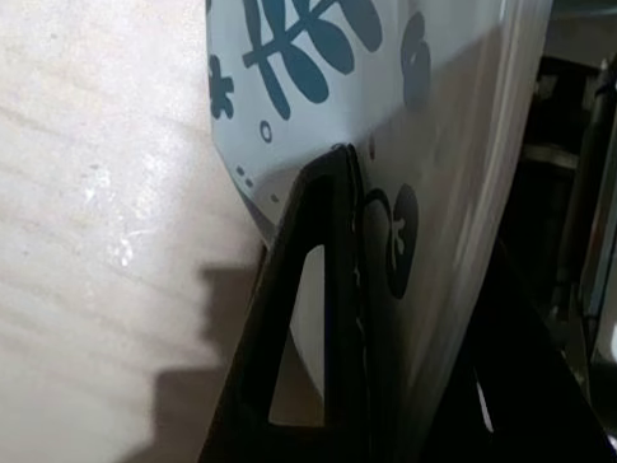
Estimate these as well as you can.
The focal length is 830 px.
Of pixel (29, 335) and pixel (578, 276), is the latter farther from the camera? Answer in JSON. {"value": true}
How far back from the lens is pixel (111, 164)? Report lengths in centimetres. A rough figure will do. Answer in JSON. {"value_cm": 28}
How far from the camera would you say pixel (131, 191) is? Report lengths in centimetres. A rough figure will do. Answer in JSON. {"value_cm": 28}
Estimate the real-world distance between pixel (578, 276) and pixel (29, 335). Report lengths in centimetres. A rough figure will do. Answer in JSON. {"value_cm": 29}
